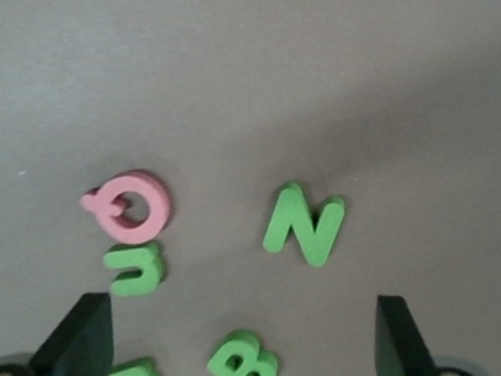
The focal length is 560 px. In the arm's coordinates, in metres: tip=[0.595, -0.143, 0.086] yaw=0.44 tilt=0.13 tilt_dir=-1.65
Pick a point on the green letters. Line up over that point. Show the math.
Green letters: at (302, 225)
Spot straight below the gripper: (267, 223)
Offset right in the picture ≈ 0.015 m
Offset up in the picture ≈ -0.001 m
Picture right, in the arm's axes = (cos(yaw), sin(yaw)) = (cos(0.44), sin(0.44)) = (0.905, 0.426)
Picture up, in the arm's axes = (-sin(yaw), cos(yaw)) = (-0.426, 0.905)
Move = offset right × picture right + offset up × picture up = 0.015 × (0.905, 0.426) + (-0.001) × (-0.426, 0.905) = (0.014, 0.005) m
Goal = tip + move = (0.595, -0.143) + (0.014, 0.005) = (0.609, -0.138) m
Length of the move = √(0.014² + 0.005²) = 0.015 m
Lined up already (within 0.02 m)? 0.015 < 0.02, so yes
